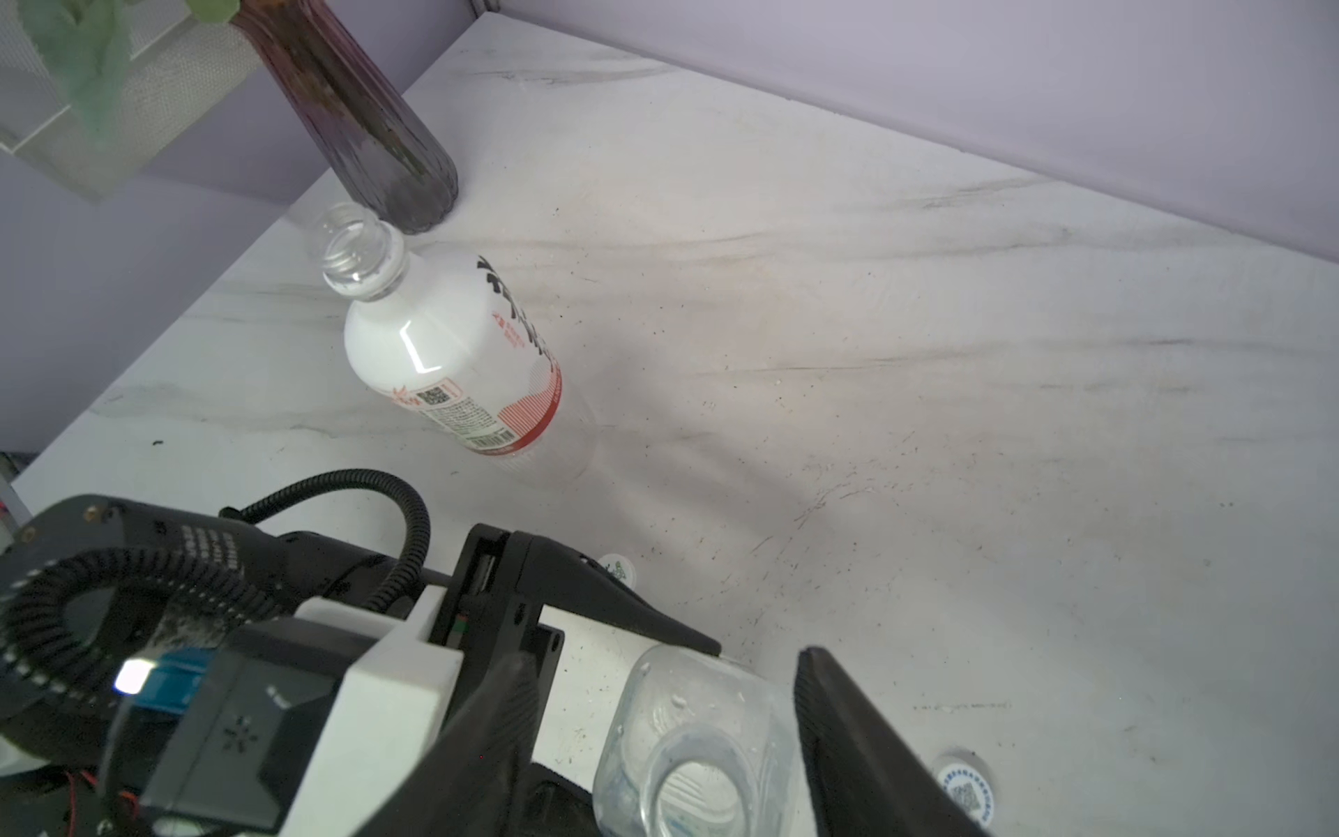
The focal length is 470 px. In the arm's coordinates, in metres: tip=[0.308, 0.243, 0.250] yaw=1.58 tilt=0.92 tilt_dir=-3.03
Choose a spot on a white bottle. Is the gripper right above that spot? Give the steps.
White bottle: pixel (443, 344)
Where the gripper would land: (694, 667)
Error right in the image ≈ -0.099 m
Error up in the image ≈ 0.111 m
Image right, in the arm's axes = (cos(yaw), sin(yaw)) = (cos(1.58), sin(1.58)) = (-0.009, 1.000)
Image up, in the arm's axes = (-sin(yaw), cos(yaw)) = (-1.000, -0.009)
Move = error right × image right + error up × image up = -0.099 × (-0.009, 1.000) + 0.111 × (-1.000, -0.009) = (-0.110, -0.100) m
New position = tip + move = (0.308, 0.243) + (-0.110, -0.100) = (0.198, 0.143) m
Distance to move = √((-0.110)² + (-0.100)²) = 0.149 m
Lined up (within 0.02 m)? 0.149 ≥ 0.02, so no
